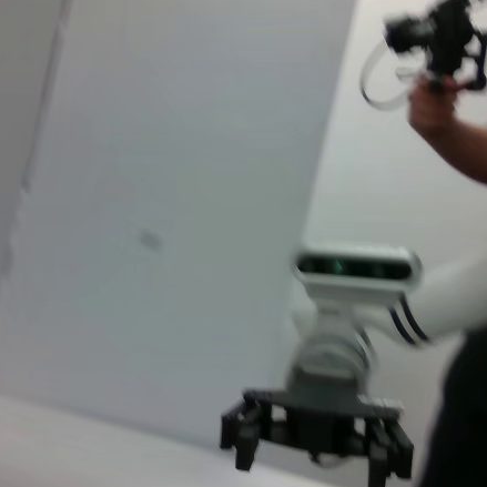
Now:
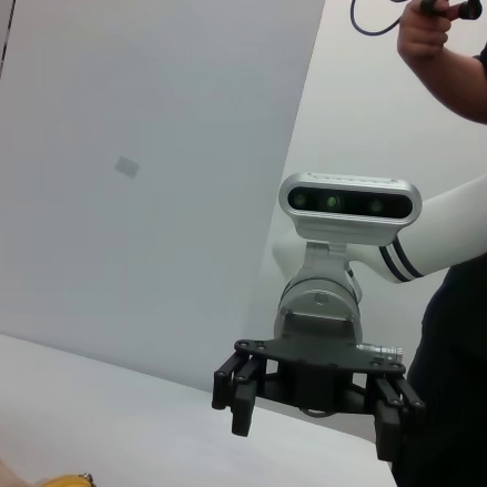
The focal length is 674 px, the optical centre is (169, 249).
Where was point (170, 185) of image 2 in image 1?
[190, 258]
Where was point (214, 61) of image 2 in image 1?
[233, 141]
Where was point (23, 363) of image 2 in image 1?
[45, 431]
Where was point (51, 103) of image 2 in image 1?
[78, 180]
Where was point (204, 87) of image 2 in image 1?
[223, 165]
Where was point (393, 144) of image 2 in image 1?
[411, 213]
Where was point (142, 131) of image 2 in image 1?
[164, 206]
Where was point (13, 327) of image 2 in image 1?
[36, 395]
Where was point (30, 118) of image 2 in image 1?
[58, 193]
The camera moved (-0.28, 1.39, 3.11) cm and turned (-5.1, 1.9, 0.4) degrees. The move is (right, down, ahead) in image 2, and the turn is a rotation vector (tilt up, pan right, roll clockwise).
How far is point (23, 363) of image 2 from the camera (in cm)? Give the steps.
Match in image 1: (45, 431)
Lens distortion: small
Corrected for the turn = (45, 431) rotated by (5.1, -1.9, -0.4) degrees = (25, 370)
Shift in y = 370 - 363 = 7 px, too small to triangulate
Estimated depth ≈ 83.9 cm
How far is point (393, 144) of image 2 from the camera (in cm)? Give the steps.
Match in image 1: (411, 213)
Lens distortion: small
Corrected for the turn = (411, 213) rotated by (5.1, -1.9, -0.4) degrees = (388, 152)
Shift in y = 152 - 144 = 8 px, too small to triangulate
Estimated depth ≈ 181.6 cm
